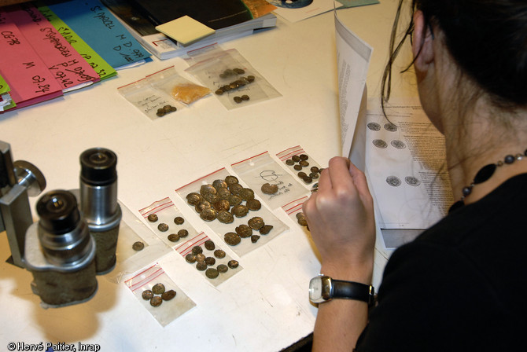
Estimate how far the clear plastic zip bag at (x=232, y=211) lies from the pile of coins at (x=210, y=260) in the physical scene. -> Approximately 9.1 cm.
From where this photo was taken, how far away is the green paper at (x=79, y=44)? -> Approximately 117.5 cm.
depth of the spot at pixel (x=81, y=121) -> Approximately 106.8 cm.
Measured from the camera, is the yellow sticky note farther than the pile of coins at (x=210, y=260)? -> Yes.
The printed page with coin photographs at (x=407, y=166) is how far from the green paper at (x=79, y=44)? -> Approximately 53.3 cm.
Of the two, the spot at pixel (x=206, y=106) and the spot at pixel (x=521, y=218), which is closest to the camera? -> The spot at pixel (x=521, y=218).
